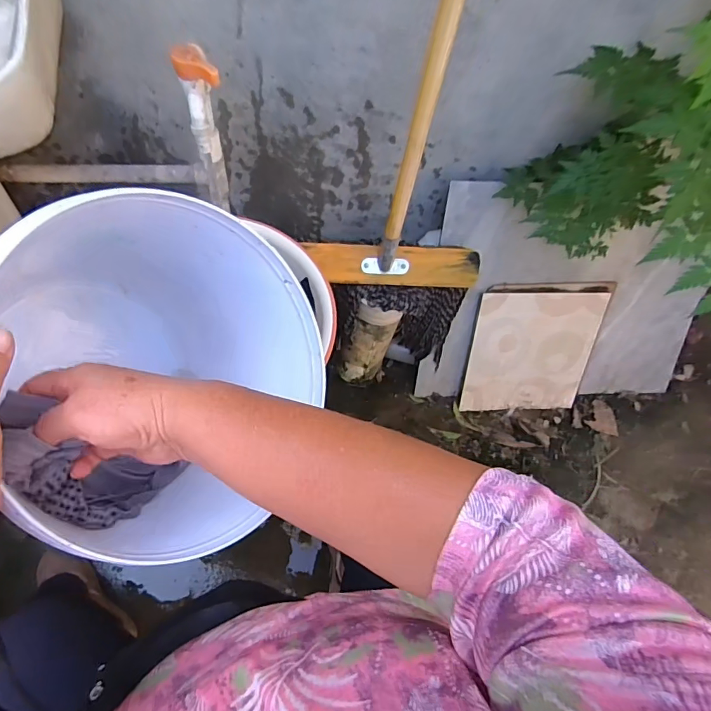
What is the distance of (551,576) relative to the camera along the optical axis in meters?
0.206

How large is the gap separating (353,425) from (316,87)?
27.34 inches

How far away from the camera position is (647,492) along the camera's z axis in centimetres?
110.9

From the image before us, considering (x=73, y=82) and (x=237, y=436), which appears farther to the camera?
(x=73, y=82)

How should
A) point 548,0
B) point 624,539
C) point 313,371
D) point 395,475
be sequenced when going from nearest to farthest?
point 395,475 < point 313,371 < point 548,0 < point 624,539

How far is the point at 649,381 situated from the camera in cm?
124.8

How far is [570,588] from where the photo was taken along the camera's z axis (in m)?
0.200

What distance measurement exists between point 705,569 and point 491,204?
2.988 ft

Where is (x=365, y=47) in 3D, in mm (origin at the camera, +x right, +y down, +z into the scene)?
(8, -458, 758)

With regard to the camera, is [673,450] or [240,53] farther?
[673,450]

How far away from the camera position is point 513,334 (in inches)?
43.08

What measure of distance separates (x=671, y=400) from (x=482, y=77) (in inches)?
37.27

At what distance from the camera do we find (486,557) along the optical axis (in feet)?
0.723

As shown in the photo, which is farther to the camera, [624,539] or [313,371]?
[624,539]

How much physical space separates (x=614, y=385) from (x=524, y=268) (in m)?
0.412

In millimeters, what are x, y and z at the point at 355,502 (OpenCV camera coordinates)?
(-1, 83, 244)

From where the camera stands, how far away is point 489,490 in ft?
0.787

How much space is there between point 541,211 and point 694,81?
0.236 m

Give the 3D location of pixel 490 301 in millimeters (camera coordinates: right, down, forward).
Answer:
(289, -107, 1051)

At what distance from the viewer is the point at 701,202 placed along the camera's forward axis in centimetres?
75.4

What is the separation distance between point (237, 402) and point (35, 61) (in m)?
0.416

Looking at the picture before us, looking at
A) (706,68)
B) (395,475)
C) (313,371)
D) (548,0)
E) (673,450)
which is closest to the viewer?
(395,475)

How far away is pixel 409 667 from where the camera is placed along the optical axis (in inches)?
9.07
